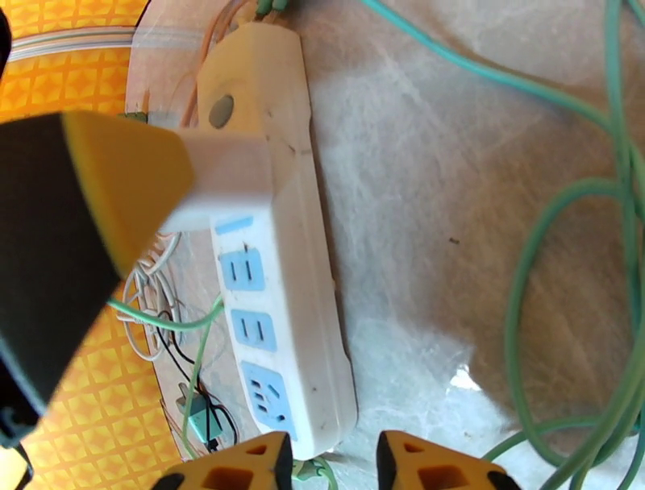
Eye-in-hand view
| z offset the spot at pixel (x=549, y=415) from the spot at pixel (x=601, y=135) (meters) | 0.021 |
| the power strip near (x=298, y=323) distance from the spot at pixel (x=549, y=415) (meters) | 0.093 |
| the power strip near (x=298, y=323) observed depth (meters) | 0.123 |
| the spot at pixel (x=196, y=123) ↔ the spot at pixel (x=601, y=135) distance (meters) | 0.233 |
